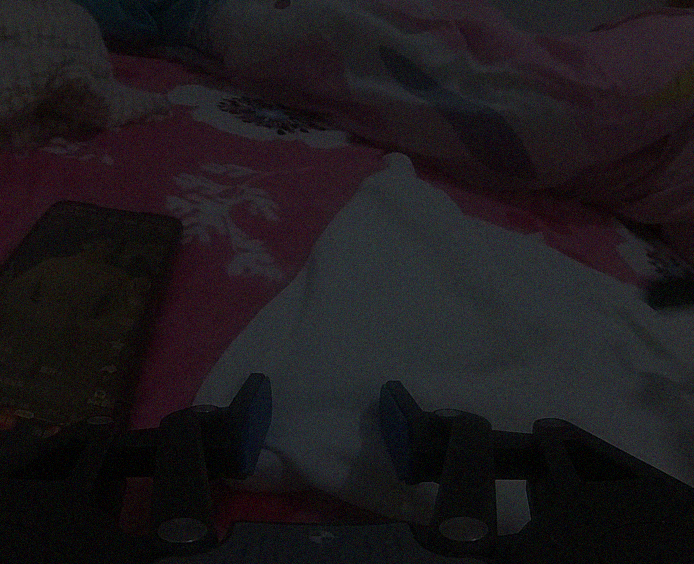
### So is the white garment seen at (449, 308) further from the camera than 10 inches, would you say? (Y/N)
N.

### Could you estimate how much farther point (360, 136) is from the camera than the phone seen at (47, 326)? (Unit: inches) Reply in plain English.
The distance from the camera to point (360, 136) minus the distance to the phone seen at (47, 326) comes out to 15.2 inches.

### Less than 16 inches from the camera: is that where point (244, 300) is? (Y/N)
Y.

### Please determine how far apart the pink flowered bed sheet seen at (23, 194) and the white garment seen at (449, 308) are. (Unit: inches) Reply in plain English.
Straight-line distance, the pink flowered bed sheet seen at (23, 194) to the white garment seen at (449, 308): 8.6 inches.

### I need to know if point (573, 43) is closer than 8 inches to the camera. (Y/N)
N.

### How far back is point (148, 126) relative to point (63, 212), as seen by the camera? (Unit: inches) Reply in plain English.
The additional distance from the camera to point (148, 126), beyond point (63, 212), is 6.3 inches.

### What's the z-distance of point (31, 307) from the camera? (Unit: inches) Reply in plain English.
From the lens, point (31, 307) is about 5.7 inches away.

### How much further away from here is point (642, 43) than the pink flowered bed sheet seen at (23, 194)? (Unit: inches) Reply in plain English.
Depth-wise, point (642, 43) exceeds the pink flowered bed sheet seen at (23, 194) by 10.3 inches.

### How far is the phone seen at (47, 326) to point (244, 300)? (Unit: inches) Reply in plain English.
The phone seen at (47, 326) and point (244, 300) are 3.2 inches apart.

